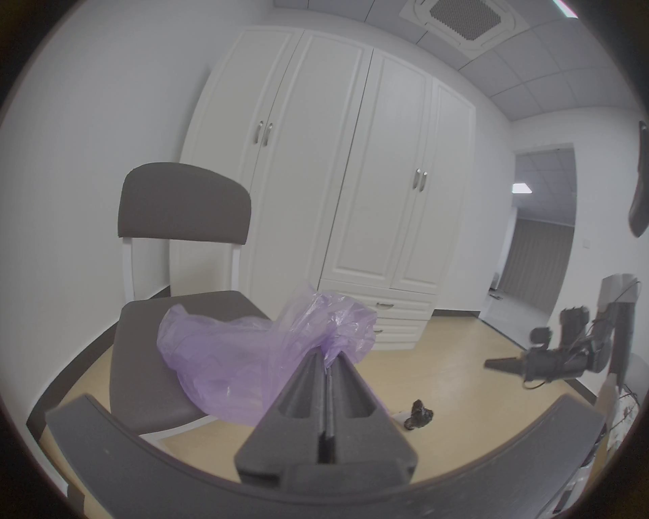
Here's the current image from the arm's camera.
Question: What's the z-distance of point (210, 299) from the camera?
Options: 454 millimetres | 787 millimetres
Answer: 454 millimetres

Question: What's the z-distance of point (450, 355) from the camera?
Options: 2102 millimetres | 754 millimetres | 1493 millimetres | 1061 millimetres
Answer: 1061 millimetres

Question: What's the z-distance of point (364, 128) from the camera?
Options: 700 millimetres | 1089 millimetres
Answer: 700 millimetres

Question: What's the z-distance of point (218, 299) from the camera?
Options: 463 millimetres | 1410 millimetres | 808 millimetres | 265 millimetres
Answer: 463 millimetres

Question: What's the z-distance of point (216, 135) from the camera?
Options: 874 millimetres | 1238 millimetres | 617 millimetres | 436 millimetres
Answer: 617 millimetres

